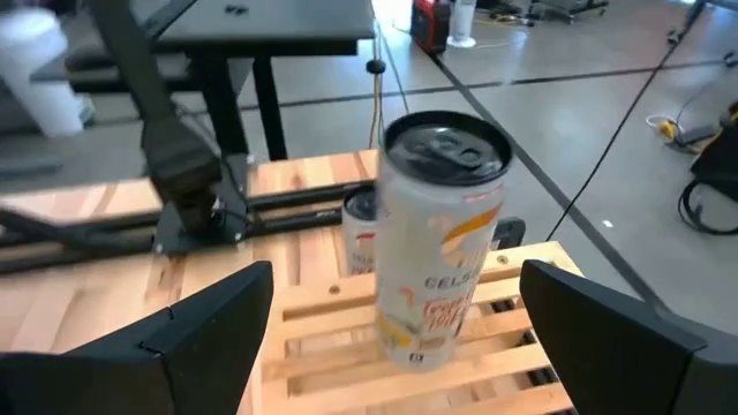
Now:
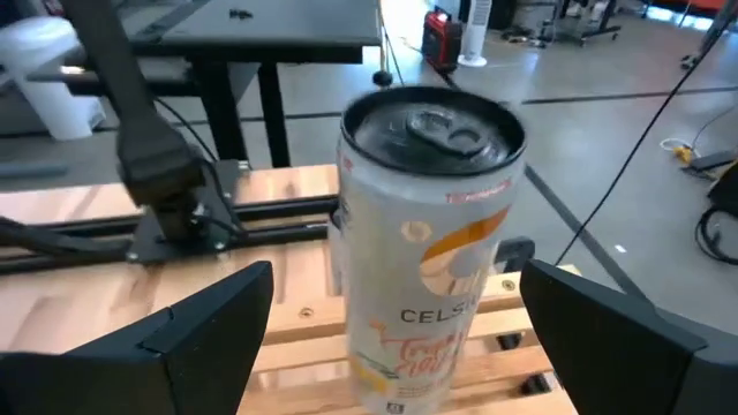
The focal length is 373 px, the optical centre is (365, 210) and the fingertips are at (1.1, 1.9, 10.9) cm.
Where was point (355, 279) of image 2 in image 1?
[388, 258]
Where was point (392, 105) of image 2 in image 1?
[416, 128]
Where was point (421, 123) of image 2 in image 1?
[439, 144]
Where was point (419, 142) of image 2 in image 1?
[439, 159]
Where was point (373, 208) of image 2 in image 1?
[407, 207]
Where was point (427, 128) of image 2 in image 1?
[443, 148]
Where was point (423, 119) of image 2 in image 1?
[440, 140]
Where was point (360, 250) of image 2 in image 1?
[396, 237]
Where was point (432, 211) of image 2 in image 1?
[449, 209]
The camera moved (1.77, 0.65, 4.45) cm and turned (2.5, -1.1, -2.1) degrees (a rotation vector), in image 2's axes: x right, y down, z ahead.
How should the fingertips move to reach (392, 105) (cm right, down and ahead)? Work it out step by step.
Match in image 1: (416, 128)
Lens distortion: small
With the camera's turn undone = (416, 128) rotated by (-2.5, 1.1, 2.1) degrees = (426, 147)
Parallax in y = 147 - 105 = 42 px
Pixels from centre = 147 - 210 = -63 px
Depth = (focal length * move down - pixels from centre * move ahead) / parallax = (373 * 0.65 - (-63) * 4.45) / 42 = (242.45 - (-280.35)) / 42 = 522.8 / 42 = 12.4 cm
Right of the camera = (x - centre x) * depth / focal length = (392 - 365) * 12.4 / 373 = 0.9 cm
Down from the camera = (y - centre y) * depth / focal length = (105 - 210) * 12.4 / 373 = -3.5 cm
From the fingertips = (right, down, depth) - fingertips = (0.9, -3.5, 12.4) - (1.1, 1.9, 10.9) = (-0.2, -5.4, 1.5) cm
Between the fingers? no
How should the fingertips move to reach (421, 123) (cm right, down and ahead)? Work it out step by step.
Match in image 1: (439, 144)
Lens distortion: small
With the camera's turn undone = (439, 144) rotated by (-2.5, 1.1, 2.1) degrees = (448, 163)
Parallax in y = 163 - 123 = 40 px
Pixels from centre = 163 - 210 = -47 px
Depth = (focal length * move down - pixels from centre * move ahead) / parallax = (373 * 0.65 - (-47) * 4.45) / 40 = (242.45 - (-209.15)) / 40 = 451.6 / 40 = 11.3 cm
Right of the camera = (x - centre x) * depth / focal length = (421 - 365) * 11.3 / 373 = 1.7 cm
Down from the camera = (y - centre y) * depth / focal length = (123 - 210) * 11.3 / 373 = -2.6 cm
From the fingertips = (right, down, depth) - fingertips = (1.7, -2.6, 11.3) - (1.1, 1.9, 10.9) = (0.6, -4.5, 0.4) cm
Between the fingers? no
